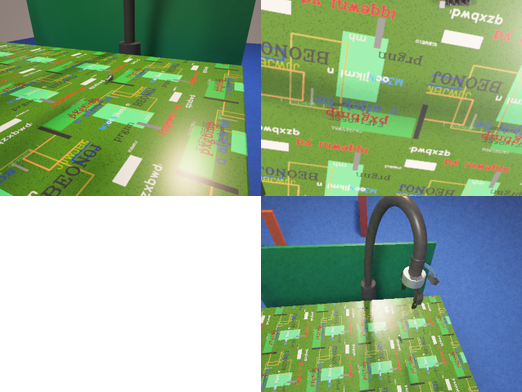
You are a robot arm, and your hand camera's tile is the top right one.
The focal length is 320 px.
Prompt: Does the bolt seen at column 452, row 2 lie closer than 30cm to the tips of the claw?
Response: yes

